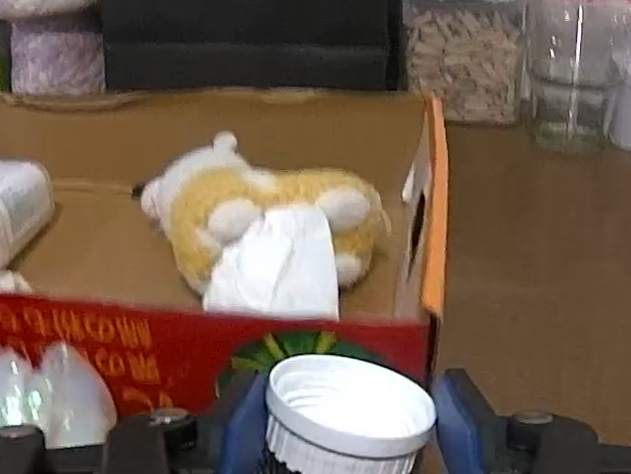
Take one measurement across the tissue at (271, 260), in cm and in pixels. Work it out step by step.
True size ≈ 5.0 cm
Edge pixels: (218, 260), (335, 262)
Size in the image = √((335 − 218)² + (262 − 260)²) = 117 px
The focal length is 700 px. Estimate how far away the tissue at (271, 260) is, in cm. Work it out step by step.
Depth = focal length × true size ÷ size in the image = 700 × 5.0 ÷ 117 = 29.9 cm
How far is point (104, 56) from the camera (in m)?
0.592
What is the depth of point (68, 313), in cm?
21.4
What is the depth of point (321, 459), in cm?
12.5
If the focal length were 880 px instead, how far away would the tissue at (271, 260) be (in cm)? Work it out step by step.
Depth = focal length × true size ÷ size in the image = 880 × 5.0 ÷ 117 = 37.6 cm
